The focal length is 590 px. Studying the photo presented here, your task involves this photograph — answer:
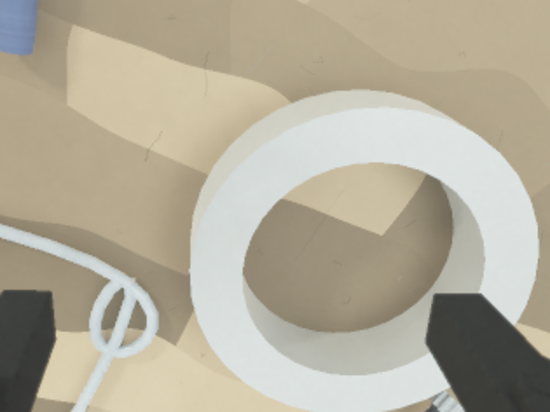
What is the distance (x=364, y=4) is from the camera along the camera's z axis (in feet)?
0.598

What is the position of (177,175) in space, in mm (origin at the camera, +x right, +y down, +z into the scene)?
(-33, -10, 196)

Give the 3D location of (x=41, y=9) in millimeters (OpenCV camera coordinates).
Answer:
(-71, -60, 169)

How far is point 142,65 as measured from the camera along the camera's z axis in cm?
18.0

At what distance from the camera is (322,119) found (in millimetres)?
170

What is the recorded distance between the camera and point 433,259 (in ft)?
0.726

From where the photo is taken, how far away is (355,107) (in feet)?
0.564

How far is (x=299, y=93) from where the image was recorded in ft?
0.625

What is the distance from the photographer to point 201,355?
226mm

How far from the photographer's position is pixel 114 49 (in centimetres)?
17.7

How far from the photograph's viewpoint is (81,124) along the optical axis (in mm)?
185
